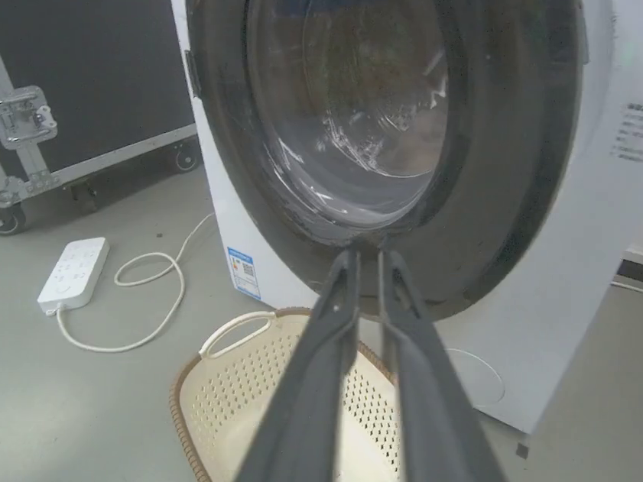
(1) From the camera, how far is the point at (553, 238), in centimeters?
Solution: The depth is 35.9 cm.
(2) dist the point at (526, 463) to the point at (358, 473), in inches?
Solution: approx 9.7 in
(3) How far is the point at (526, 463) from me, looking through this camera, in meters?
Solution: Around 0.511 m.
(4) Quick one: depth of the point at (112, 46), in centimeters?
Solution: I'd estimate 104.9 cm.
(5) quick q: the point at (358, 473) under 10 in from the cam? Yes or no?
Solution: No.
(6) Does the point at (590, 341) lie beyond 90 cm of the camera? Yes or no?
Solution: No.
